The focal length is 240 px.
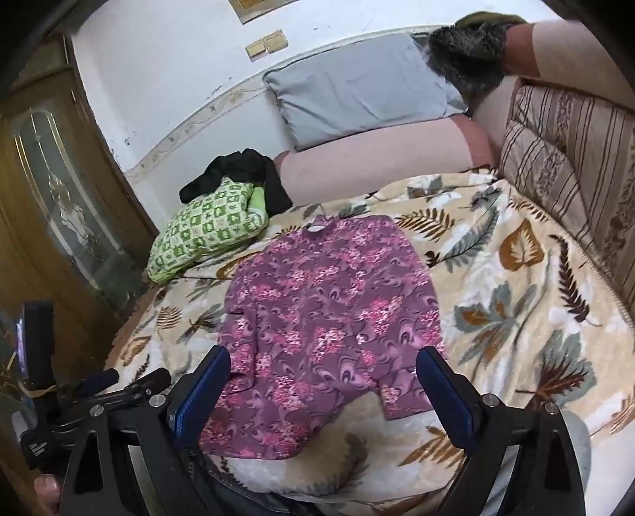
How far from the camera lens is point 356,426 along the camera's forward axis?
0.269 metres

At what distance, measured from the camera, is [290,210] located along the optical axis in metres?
0.785

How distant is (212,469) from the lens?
0.976 ft

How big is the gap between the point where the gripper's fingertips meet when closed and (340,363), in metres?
0.182

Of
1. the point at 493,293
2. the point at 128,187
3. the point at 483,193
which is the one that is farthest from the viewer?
the point at 128,187

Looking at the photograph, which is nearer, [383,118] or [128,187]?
[383,118]

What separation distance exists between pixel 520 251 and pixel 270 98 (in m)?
1.010

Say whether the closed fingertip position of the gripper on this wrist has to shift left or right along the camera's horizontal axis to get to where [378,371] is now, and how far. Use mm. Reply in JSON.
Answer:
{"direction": "right", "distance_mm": 71}

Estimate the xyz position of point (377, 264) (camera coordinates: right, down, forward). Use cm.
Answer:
(10.8, -3.2, 44.4)

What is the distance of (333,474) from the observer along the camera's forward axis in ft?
0.778

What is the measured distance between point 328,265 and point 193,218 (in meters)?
0.533

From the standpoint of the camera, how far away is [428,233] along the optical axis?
503mm

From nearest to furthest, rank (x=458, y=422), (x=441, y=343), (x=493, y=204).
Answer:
(x=458, y=422) → (x=441, y=343) → (x=493, y=204)

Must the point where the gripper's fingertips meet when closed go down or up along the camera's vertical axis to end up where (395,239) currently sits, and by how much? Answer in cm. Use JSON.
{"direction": "up", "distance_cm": 12.5}

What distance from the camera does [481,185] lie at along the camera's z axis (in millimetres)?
555

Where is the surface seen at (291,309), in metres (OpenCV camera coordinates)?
(-0.053, 0.054, 0.474)

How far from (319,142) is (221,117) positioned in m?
0.504

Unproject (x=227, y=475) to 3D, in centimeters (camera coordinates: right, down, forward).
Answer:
(-15.5, 32.8, 29.6)

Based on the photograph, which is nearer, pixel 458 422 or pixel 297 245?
pixel 458 422

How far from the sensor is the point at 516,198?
0.454 m

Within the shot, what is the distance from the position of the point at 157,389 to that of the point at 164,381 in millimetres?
13

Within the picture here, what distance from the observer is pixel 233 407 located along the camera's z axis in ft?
1.105

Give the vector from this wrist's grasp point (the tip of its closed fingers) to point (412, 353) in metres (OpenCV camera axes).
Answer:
(0.107, 0.046, 0.133)

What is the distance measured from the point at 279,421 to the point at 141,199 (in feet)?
4.642

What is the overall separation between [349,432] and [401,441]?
2.67 inches

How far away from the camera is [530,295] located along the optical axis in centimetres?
26.6

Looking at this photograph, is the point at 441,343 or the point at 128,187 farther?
the point at 128,187
